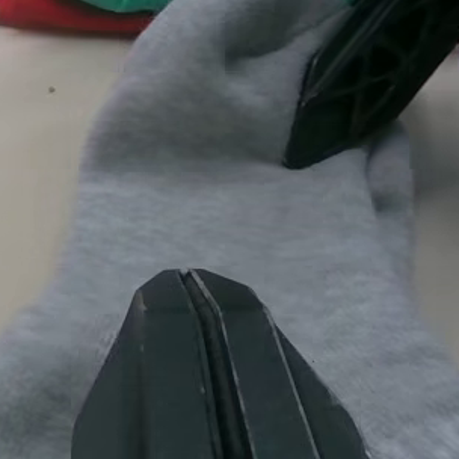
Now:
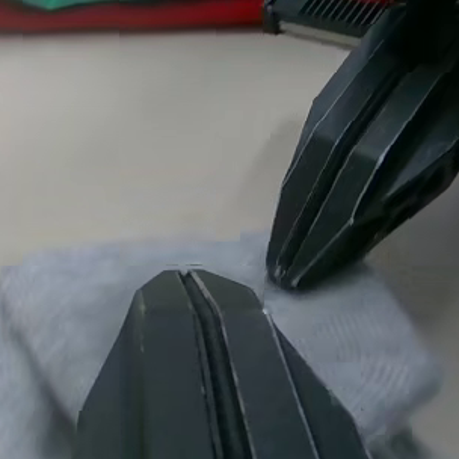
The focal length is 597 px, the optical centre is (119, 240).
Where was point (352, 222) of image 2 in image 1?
moved
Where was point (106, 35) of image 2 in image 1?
hidden
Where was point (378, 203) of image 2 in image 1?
moved
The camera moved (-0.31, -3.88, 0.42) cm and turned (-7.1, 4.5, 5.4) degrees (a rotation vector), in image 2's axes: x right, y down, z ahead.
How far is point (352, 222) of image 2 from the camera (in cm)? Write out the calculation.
Same point in image 1: it moved, so can't triangulate
Depth ≈ 12.4 cm
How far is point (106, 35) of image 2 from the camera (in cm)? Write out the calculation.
Same point in image 1: hidden, so can't triangulate
Depth ≈ 27.0 cm
